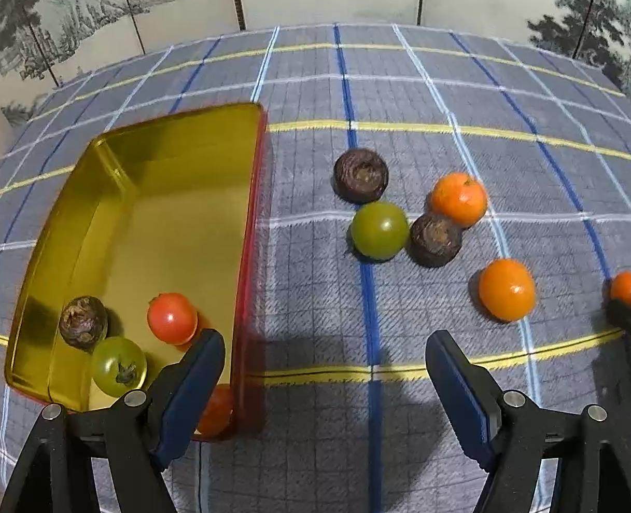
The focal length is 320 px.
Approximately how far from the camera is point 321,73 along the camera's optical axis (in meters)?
0.345

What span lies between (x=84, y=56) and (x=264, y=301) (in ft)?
4.513

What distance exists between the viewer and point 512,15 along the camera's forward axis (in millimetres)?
556

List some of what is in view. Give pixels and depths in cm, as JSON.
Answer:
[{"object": "brown wrinkled fruit", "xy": [84, 322], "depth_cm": 17.0}, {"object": "gold-lined tin", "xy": [179, 120], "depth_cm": 23.6}, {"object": "green tomato", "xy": [119, 366], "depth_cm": 14.9}, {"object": "red tomato", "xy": [172, 318], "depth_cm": 16.8}]

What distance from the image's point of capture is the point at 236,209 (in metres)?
0.235

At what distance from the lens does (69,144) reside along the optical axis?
12.92 inches

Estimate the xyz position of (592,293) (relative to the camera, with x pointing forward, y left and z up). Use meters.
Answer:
(0.176, -0.214, -0.031)

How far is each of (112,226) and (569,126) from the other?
0.523 metres

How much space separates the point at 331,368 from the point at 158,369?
0.353ft

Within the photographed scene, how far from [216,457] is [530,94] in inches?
20.27

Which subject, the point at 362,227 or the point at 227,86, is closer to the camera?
the point at 362,227

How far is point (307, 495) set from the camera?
0.436ft

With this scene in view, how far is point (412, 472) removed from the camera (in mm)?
137

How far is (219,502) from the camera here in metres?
0.131

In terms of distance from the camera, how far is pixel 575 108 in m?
0.311

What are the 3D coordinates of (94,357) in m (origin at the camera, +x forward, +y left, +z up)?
(0.148, 0.130, -0.060)

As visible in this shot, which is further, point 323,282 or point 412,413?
point 323,282

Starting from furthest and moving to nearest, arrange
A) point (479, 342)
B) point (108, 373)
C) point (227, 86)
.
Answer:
point (227, 86) > point (479, 342) > point (108, 373)
